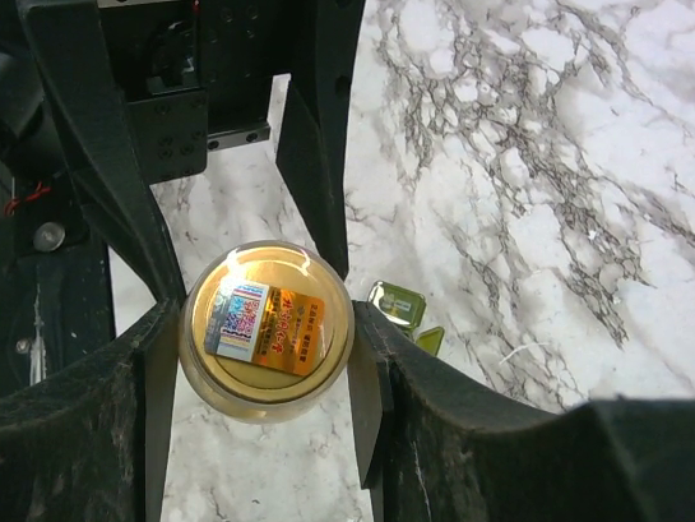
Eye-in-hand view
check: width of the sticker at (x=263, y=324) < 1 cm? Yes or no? no
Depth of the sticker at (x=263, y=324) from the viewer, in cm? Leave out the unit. 11.6
